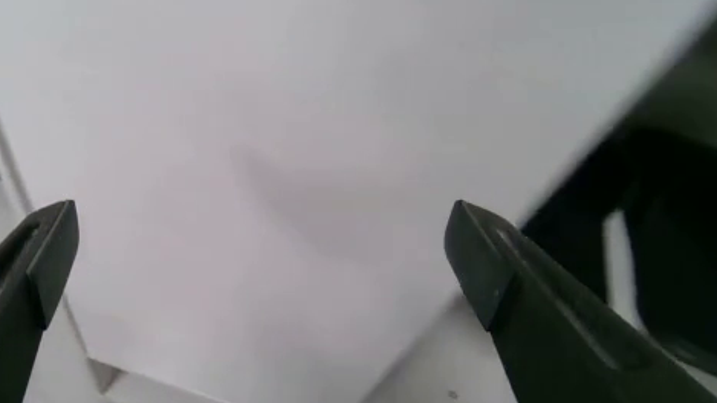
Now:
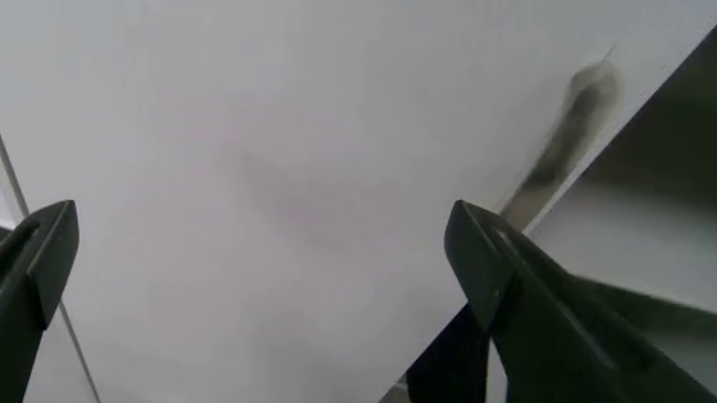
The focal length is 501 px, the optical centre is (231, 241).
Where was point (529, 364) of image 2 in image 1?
on the gripper
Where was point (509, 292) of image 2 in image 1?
on the gripper
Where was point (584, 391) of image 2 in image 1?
on the gripper
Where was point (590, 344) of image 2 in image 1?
on the gripper
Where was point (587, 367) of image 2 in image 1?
on the gripper
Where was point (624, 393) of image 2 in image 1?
on the gripper
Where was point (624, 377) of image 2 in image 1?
on the gripper
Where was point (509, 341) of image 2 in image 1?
on the gripper
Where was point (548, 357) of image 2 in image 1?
on the gripper
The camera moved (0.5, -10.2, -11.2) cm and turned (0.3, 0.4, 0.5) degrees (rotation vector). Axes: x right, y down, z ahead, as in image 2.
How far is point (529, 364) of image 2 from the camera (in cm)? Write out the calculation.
Same point in image 1: it moves with the camera, so can't triangulate
Depth ≈ 9.3 cm
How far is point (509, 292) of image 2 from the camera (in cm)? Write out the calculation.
Same point in image 1: it moves with the camera, so can't triangulate
Depth ≈ 10.0 cm
